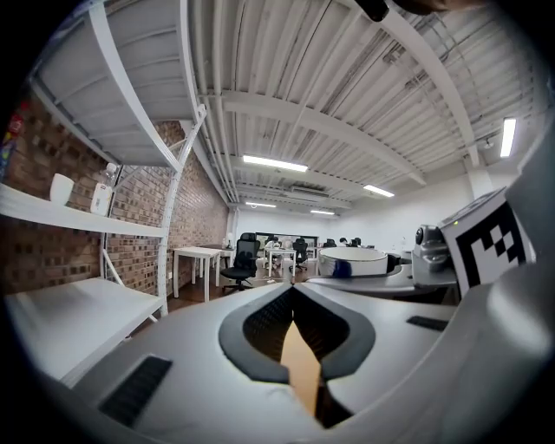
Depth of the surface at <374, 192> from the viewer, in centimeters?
353.9 cm
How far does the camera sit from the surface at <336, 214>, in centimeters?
467.3 cm
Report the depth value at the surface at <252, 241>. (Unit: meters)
2.293 m
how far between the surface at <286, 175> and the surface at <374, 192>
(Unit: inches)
110.0 in
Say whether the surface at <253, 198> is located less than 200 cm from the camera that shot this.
No
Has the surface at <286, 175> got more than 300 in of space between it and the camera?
No
